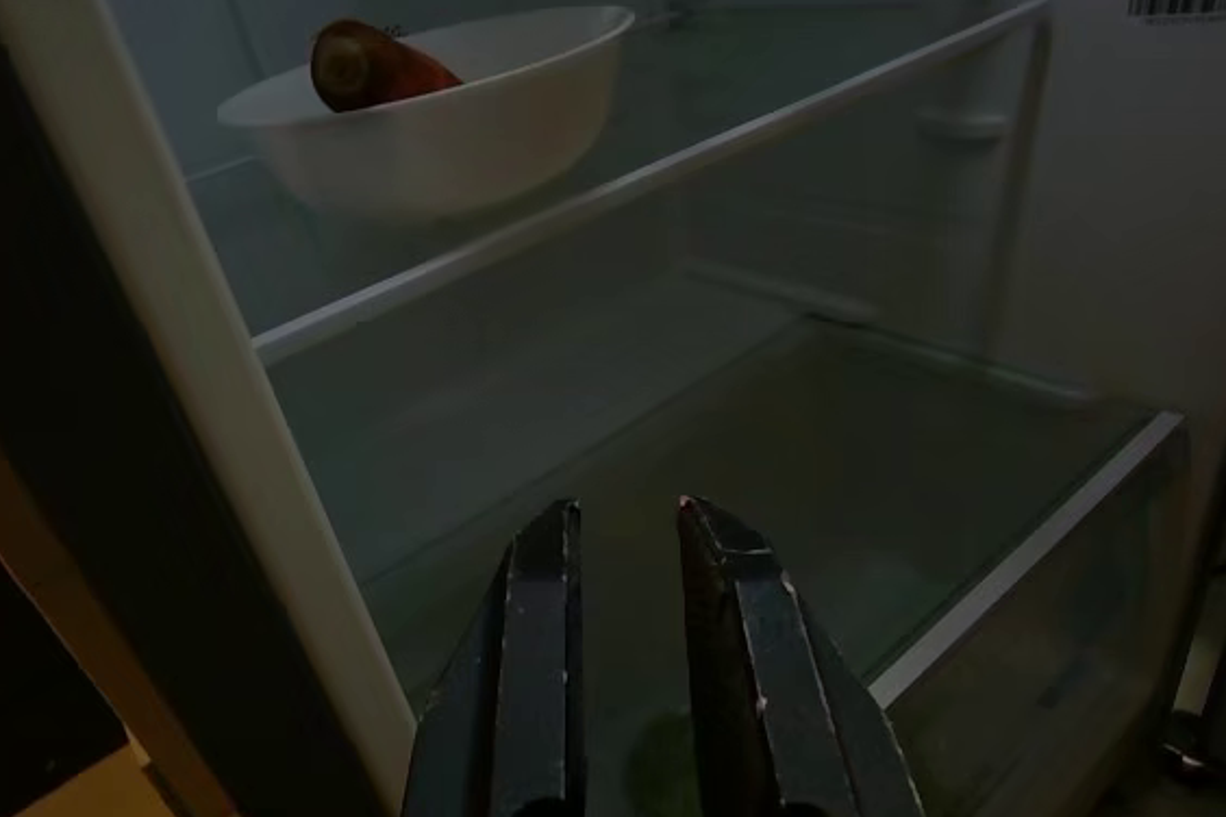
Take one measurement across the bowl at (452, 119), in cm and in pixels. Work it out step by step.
Actual size ~ 12.8 cm
Edge pixels: (272, 171), (615, 74)
Size in the image = sqrt((615 - 272)**2 + (171 - 74)**2) = 356 px
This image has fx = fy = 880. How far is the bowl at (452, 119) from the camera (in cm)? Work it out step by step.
Distance = focal length * actual size / size in the image = 880 * 12.8 / 356 = 31.6 cm
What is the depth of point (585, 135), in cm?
32.3
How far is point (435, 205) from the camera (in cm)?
30.8
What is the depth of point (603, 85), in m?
0.32
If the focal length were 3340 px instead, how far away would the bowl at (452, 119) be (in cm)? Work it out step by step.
Distance = focal length * actual size / size in the image = 3340 * 12.8 / 356 = 120.1 cm
